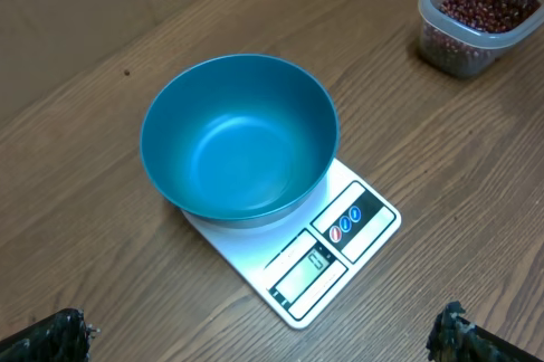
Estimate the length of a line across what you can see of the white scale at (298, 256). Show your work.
Actual span ~ 15.0 cm
Opposite edges: (241, 274), (347, 168)
Span in pixels = sqrt((347 - 241)**2 + (274 - 168)**2) = 150 px
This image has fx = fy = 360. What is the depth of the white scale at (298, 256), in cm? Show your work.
Distance = focal length * actual span / span in pixels = 360 * 15.0 / 150 = 36.0 cm
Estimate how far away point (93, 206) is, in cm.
39.7
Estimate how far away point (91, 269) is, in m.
0.365
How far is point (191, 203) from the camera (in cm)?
33.0
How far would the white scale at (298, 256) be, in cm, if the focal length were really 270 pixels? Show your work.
Distance = focal length * actual span / span in pixels = 270 * 15.0 / 150 = 27.0 cm
